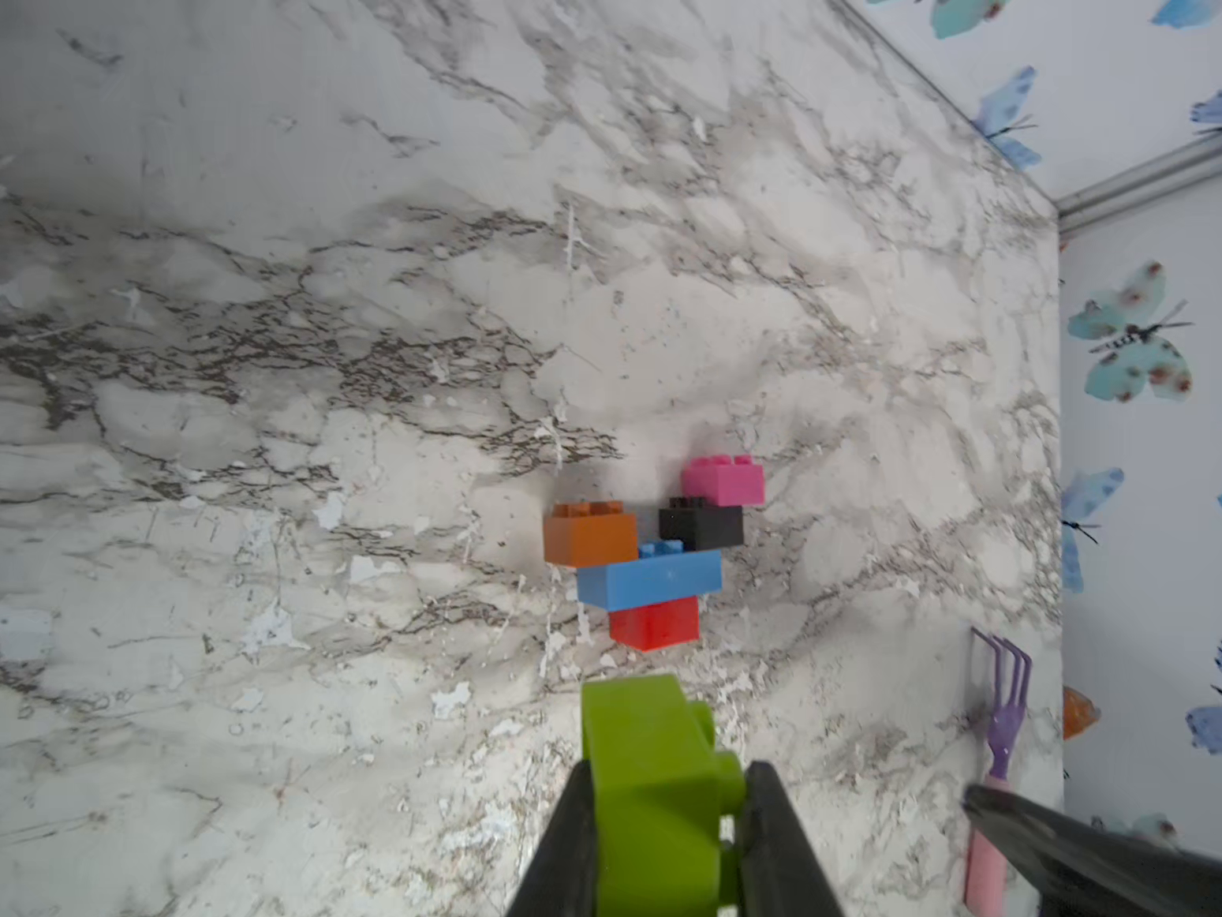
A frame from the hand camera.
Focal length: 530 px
- With focus locked on the orange brick at pixel [588, 530], does the lime-green brick at pixel [667, 784] sit behind the focus or in front of the focus?
= in front of the focus
- If a radar at the camera scanned the scene, which of the orange brick at pixel [588, 530] or the lime-green brick at pixel [667, 784] would give the shorter echo delay?
= the lime-green brick
